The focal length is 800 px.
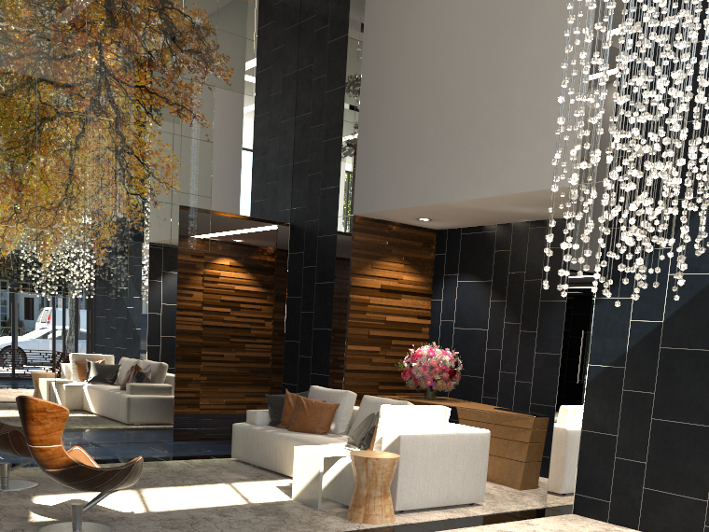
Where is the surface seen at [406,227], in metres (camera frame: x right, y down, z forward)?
(0.63, -0.44, 10.17)

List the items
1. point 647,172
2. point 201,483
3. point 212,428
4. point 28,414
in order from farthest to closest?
point 212,428 → point 201,483 → point 647,172 → point 28,414

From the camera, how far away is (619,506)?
6321 mm

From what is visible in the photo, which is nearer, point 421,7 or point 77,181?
point 77,181

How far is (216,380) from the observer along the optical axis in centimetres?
1330

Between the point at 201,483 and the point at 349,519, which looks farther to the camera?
the point at 201,483

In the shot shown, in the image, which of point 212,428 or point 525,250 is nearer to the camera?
point 525,250

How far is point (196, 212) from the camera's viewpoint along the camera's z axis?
356 inches

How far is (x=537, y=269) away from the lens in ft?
29.7

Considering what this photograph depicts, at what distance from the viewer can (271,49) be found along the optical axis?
10.8 meters

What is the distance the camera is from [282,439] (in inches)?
303

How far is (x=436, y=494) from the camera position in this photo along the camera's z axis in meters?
6.46

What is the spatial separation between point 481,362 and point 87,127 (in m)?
4.89

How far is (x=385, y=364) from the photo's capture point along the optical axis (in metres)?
9.94

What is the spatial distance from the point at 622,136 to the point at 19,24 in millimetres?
5651

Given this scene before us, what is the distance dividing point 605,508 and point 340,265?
454 cm

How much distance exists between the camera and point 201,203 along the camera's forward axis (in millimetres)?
9082

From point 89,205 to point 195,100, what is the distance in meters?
1.64

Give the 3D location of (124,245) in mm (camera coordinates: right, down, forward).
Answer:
(-2341, -181, 8542)

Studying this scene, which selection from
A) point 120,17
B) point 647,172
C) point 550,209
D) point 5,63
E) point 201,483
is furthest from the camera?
point 120,17

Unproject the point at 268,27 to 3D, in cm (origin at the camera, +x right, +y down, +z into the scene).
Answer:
(-104, -278, 1075)

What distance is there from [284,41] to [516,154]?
4.23m

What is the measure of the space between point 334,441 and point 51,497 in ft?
8.38
